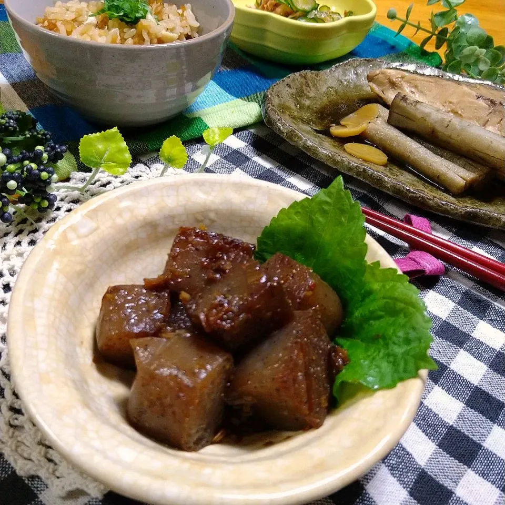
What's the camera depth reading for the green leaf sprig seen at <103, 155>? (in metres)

0.32

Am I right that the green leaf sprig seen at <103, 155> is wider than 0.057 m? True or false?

False.

